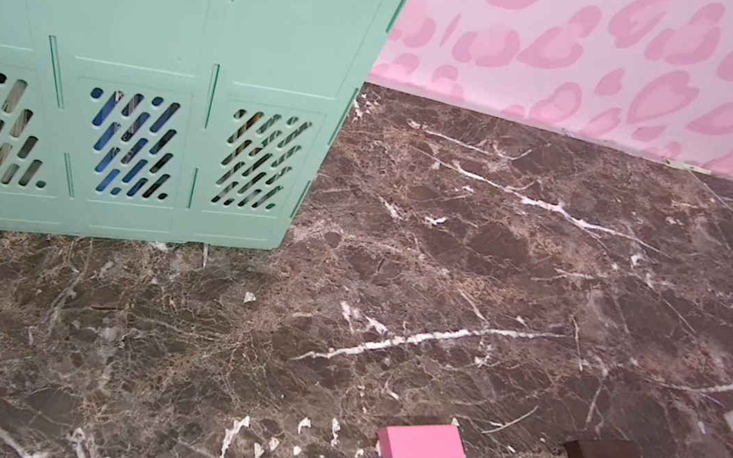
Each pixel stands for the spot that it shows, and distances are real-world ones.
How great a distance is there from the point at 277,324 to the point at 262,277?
0.040m

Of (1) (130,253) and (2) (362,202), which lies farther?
(2) (362,202)

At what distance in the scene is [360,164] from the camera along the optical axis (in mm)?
496

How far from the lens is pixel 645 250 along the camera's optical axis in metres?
0.621

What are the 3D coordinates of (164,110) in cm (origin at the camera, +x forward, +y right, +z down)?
(25.3, -11.5, -6.3)

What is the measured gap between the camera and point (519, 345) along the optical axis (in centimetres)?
45.8

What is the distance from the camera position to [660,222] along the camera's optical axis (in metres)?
0.665

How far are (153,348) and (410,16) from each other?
0.435 meters

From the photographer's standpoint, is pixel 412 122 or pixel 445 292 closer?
pixel 445 292

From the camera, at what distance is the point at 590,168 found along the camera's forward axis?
0.666m

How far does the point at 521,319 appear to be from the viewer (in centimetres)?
47.8

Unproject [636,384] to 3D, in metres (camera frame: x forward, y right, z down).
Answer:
(0.497, 0.244, 0.141)

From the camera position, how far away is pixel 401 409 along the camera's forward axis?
14.50 inches

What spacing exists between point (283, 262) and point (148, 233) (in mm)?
115

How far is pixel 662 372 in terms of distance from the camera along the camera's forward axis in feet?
1.712

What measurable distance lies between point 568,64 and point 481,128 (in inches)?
4.78

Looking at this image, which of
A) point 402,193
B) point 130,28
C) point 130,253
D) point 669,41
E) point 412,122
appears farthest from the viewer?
point 669,41

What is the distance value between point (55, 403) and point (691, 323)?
623 mm

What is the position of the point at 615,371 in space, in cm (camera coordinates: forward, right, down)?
(49.4, 22.4, 13.0)

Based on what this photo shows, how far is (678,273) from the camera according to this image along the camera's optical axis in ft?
2.046

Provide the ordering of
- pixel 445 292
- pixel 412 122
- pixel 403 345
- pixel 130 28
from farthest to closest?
pixel 412 122 > pixel 445 292 > pixel 403 345 > pixel 130 28

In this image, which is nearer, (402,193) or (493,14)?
(402,193)

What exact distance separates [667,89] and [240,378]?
63.5 centimetres
